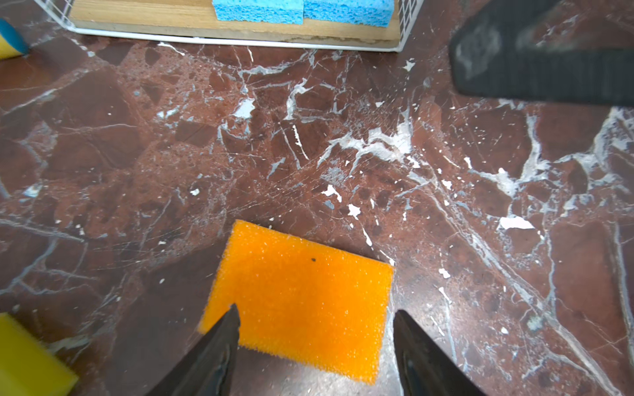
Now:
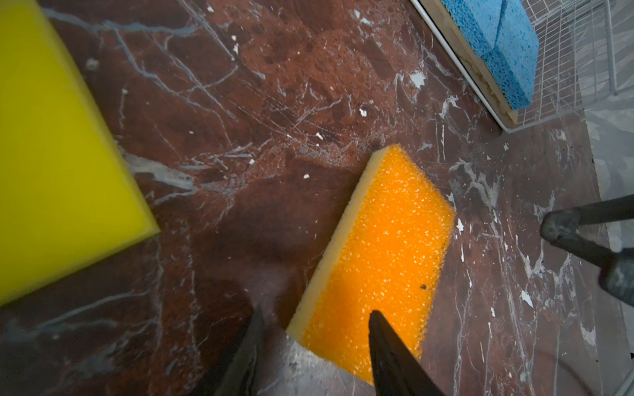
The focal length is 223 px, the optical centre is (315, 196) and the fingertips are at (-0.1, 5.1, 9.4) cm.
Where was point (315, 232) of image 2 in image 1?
[183, 317]
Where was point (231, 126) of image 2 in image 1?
[97, 285]
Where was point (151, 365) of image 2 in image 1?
out of view
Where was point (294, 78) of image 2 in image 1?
[127, 216]
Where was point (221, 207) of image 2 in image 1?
[109, 341]
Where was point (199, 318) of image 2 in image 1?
out of view
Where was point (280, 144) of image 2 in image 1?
[133, 272]
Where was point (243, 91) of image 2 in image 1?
[96, 256]
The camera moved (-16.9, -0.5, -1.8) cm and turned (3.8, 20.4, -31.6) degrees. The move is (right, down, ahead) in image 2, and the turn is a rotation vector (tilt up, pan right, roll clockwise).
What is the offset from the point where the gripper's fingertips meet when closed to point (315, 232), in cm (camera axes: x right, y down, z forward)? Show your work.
Same point in image 1: (183, 317)
Lens distortion: small
Without the rotation = (183, 317) rotated by (-3.8, -20.4, 31.6) degrees = (-49, 236)
Disparity in x = -49 − 315 = -364 px
Pixels from centre = -49 − 315 = -364 px
Depth = (focal length × move right − pixels from centre × move ahead) / disparity = (223 × (-16.9) − (-364) × (-1.8)) / (-364) = (-3768.7 − 655.2) / (-364) = -4423.9 / (-364) = 12.2 cm
Right of the camera ≈ 0.0 cm
Down from the camera ≈ 1.8 cm
Offset = (right, down, depth) − fingertips = (0.0, 1.8, 12.2) − (-0.1, 5.1, 9.4) = (0.1, -3.3, 2.8) cm
Between the fingers? no
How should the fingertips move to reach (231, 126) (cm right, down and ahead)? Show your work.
Same point in image 1: (97, 285)
Lens distortion: small
Without the rotation = (97, 285) rotated by (-3.8, -20.4, 31.6) degrees = (-204, 115)
Disparity in x = -204 − 231 = -435 px
Pixels from centre = -204 − 315 = -519 px
Depth = (focal length × move right − pixels from centre × move ahead) / disparity = (223 × (-16.9) − (-519) × (-1.8)) / (-435) = (-3768.7 − 934.2) / (-435) = -4702.9 / (-435) = 10.8 cm
Right of the camera ≈ -4.1 cm
Down from the camera ≈ -3.2 cm
Offset = (right, down, depth) − fingertips = (-4.1, -3.2, 10.8) − (-0.1, 5.1, 9.4) = (-4.0, -8.3, 1.4) cm
Between the fingers? no
